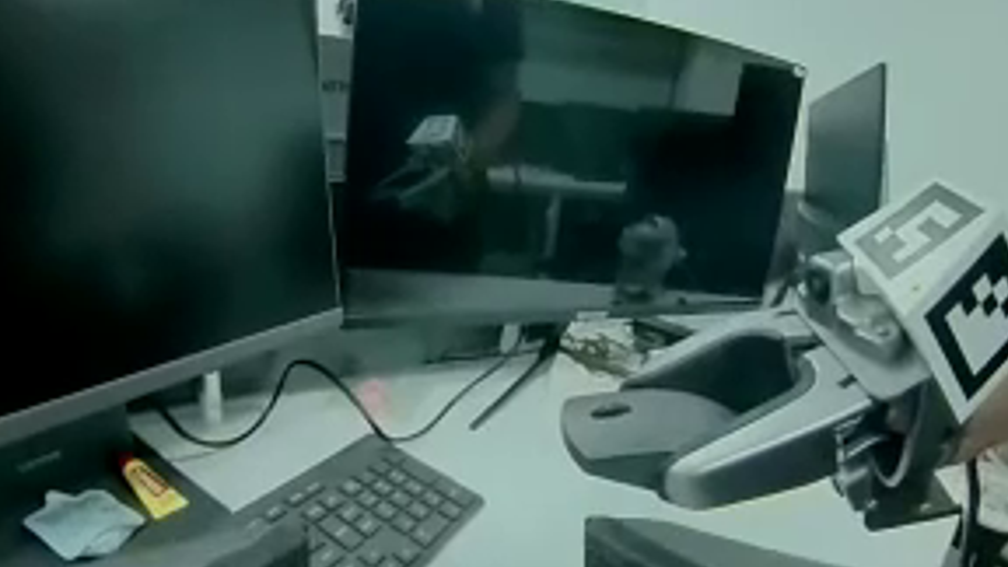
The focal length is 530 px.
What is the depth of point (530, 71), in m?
0.532
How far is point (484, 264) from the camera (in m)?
0.584
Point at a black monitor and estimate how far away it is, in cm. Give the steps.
Pixel: (544, 159)
Edge pixels: (559, 316), (581, 9)
Span in the image = sqrt((581 - 559)**2 + (316 - 9)**2) = 308 px
Physical span ~ 35.5 cm
Distance = focal length * physical span / span in the image = 530 * 35.5 / 308 = 61.1 cm
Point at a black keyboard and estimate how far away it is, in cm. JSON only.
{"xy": [379, 516], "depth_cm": 39.5}
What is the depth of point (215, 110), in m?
0.381
